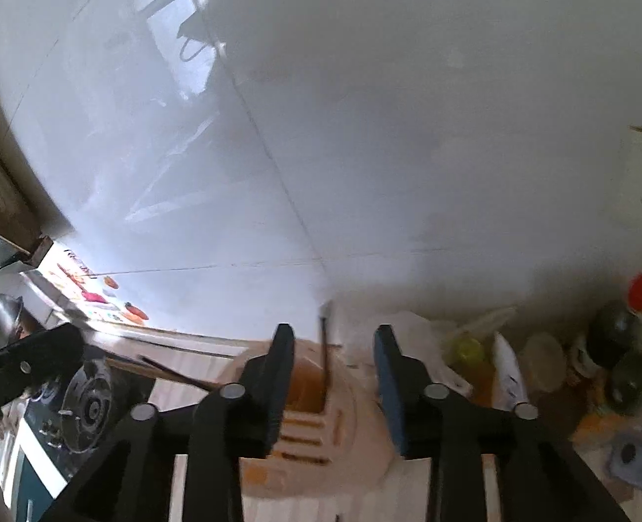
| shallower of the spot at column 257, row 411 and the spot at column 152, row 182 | the spot at column 257, row 411 |
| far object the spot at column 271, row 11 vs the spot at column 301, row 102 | the spot at column 301, row 102 |
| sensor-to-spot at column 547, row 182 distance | 19.3 centimeters |
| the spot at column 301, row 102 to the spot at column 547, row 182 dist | 20.6 centimeters |
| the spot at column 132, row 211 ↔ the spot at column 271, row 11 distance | 28.9 centimeters |
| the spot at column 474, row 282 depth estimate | 29.0 centimeters |
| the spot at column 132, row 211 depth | 33.1 centimeters |
